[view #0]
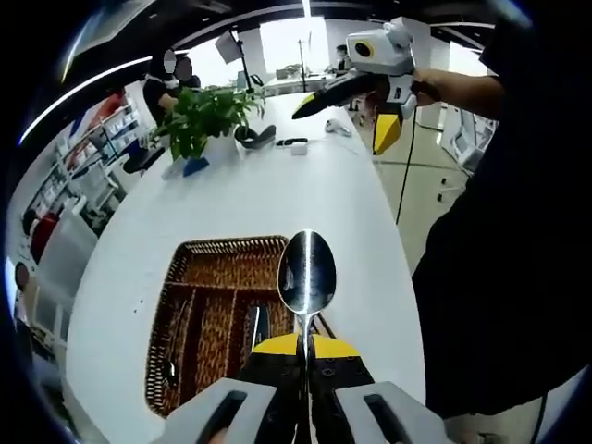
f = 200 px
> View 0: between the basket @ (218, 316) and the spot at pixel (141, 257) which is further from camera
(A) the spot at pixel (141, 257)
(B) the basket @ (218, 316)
A
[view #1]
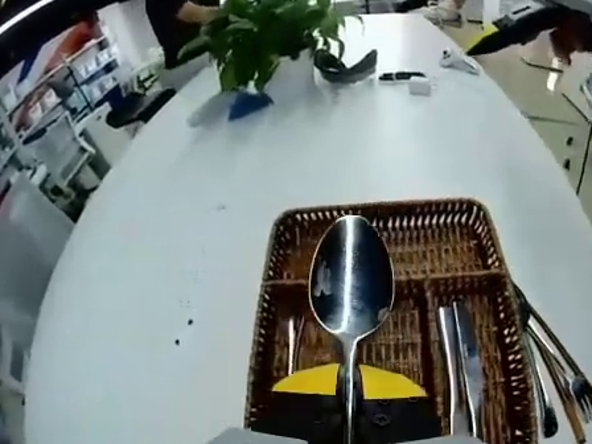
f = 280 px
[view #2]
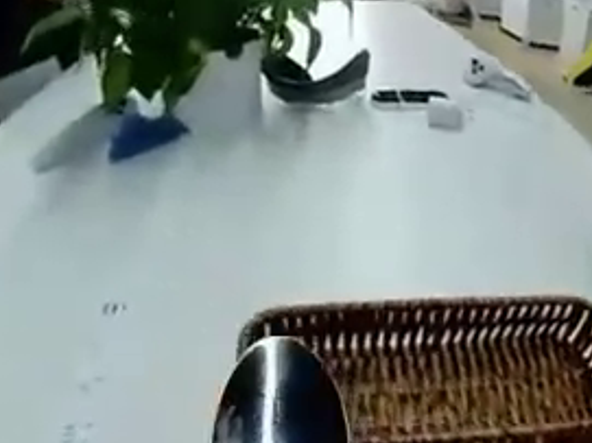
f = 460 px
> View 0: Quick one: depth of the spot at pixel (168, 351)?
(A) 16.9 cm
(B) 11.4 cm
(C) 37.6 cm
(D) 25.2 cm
D
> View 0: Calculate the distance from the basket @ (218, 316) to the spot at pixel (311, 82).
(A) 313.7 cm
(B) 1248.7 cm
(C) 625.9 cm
A
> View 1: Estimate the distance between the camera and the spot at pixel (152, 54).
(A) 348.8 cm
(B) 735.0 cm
A
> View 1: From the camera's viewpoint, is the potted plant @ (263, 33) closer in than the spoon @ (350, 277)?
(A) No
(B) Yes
A
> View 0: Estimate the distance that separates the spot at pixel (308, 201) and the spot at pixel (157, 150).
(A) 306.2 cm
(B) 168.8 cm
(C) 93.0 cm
B
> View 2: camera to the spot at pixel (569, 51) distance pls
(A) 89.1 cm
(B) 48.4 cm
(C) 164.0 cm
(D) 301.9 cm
D
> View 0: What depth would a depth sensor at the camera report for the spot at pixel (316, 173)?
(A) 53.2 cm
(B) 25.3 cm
A
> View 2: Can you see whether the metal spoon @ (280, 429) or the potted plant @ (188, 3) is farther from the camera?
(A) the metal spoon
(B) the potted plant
B
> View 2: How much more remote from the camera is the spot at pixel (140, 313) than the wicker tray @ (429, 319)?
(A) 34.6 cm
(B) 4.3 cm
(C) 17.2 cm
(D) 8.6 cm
D
